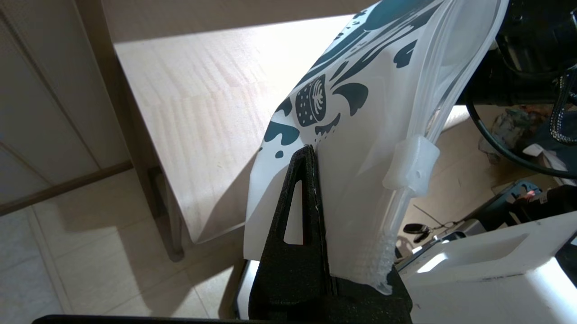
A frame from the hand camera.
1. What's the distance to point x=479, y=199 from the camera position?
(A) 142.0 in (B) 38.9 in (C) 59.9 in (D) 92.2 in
C
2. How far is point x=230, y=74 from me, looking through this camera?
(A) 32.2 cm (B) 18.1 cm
A
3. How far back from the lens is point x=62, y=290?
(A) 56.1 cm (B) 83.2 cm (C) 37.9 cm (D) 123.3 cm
B
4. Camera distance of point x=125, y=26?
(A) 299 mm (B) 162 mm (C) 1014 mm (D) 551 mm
A
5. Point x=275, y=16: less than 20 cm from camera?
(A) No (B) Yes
A
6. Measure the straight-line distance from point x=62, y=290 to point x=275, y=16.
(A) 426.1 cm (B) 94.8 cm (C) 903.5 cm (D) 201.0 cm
B
